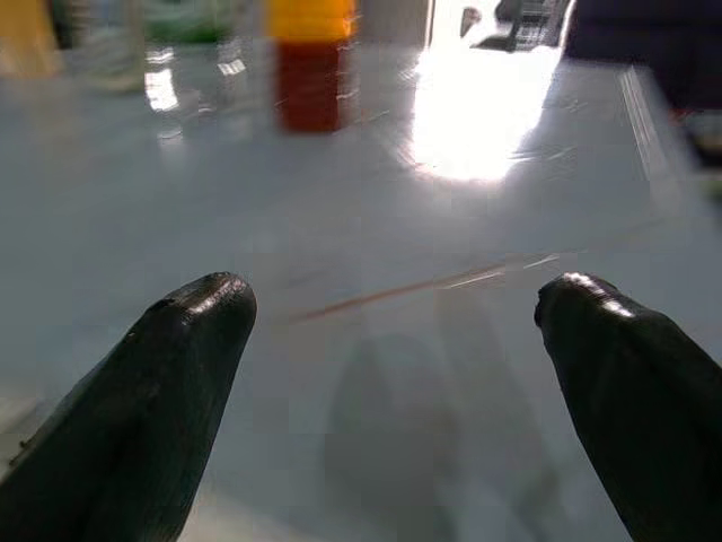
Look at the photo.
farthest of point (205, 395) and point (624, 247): point (624, 247)
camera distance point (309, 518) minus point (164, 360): 36mm
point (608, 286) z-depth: 88mm
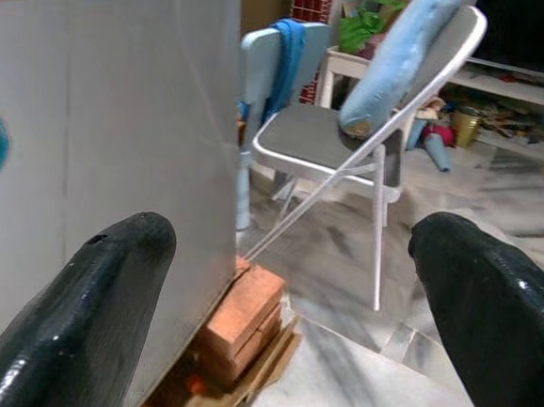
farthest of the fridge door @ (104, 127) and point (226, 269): point (226, 269)
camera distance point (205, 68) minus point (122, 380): 428mm
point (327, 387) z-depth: 894mm
